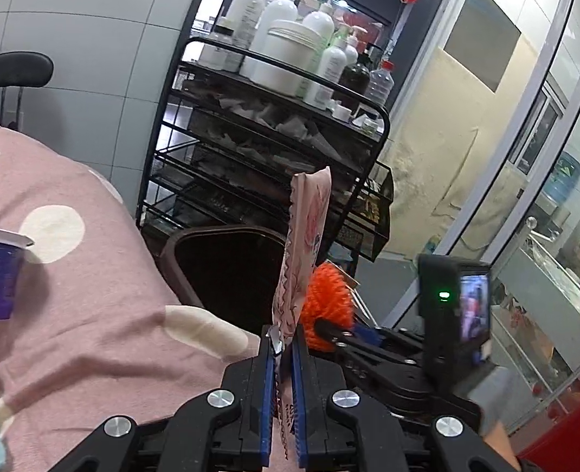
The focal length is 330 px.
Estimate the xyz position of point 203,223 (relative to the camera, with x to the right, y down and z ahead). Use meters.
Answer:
(-0.206, -0.031, 0.776)

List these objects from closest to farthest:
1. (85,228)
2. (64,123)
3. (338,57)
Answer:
(85,228) → (338,57) → (64,123)

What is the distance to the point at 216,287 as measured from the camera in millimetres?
525

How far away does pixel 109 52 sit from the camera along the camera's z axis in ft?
3.122

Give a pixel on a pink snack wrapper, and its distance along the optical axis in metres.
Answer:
(303, 244), 0.100 metres

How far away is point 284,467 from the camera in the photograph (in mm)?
168

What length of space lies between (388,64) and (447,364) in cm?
79.5

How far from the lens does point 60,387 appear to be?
0.478 feet

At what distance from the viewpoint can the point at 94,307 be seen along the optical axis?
0.201 metres

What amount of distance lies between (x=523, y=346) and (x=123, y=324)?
45.58 inches

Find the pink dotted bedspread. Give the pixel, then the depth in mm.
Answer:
(83, 320), 190 mm

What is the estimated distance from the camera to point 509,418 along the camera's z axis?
812mm

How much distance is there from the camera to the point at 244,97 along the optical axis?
64.8 cm

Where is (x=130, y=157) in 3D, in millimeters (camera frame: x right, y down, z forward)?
(-647, -326, 1225)

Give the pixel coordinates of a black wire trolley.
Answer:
(272, 157)

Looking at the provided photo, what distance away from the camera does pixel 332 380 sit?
8.8cm

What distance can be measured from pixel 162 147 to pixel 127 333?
0.701 metres

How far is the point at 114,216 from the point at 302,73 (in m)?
0.432

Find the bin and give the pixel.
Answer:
(224, 266)

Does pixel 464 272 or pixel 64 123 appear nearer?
pixel 464 272

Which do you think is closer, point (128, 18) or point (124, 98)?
point (128, 18)
